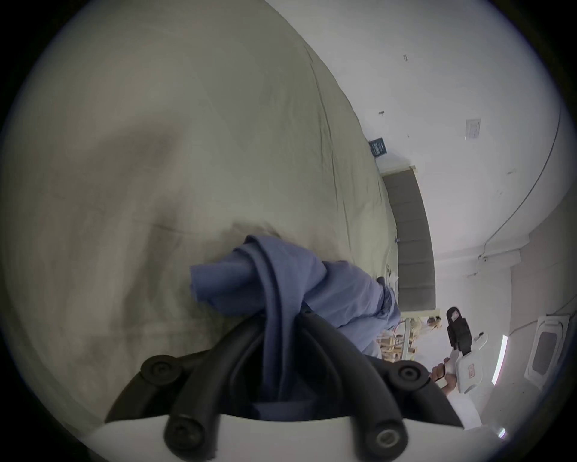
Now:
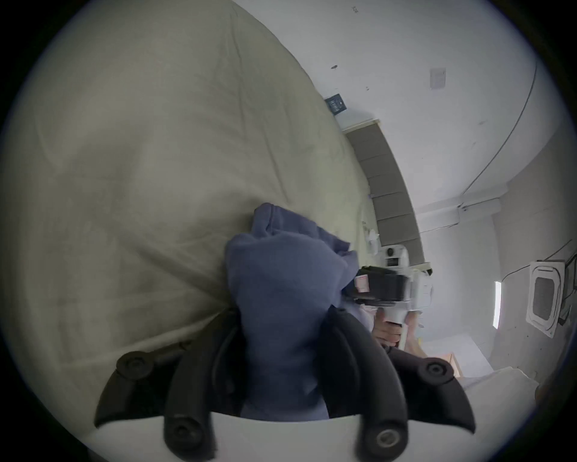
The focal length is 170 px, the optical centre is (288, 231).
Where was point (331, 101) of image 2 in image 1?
[373, 144]
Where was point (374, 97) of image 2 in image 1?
[413, 144]
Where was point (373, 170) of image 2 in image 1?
[402, 215]
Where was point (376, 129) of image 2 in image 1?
[411, 174]
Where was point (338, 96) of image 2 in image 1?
[381, 139]
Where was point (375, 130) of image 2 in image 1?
[409, 176]
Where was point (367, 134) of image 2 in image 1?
[401, 179]
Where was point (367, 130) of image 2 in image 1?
[402, 175]
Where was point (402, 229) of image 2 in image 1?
[420, 274]
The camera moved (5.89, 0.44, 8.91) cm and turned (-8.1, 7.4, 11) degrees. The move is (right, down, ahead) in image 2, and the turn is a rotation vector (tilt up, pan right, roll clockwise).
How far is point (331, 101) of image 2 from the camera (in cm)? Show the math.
Match in image 1: (373, 144)
Lens distortion: too large to triangulate
Depth by eye ~ 96.8 cm
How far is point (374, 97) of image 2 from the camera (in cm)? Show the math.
Match in image 1: (413, 144)
Lens distortion: too large to triangulate
Depth by eye ~ 90.1 cm
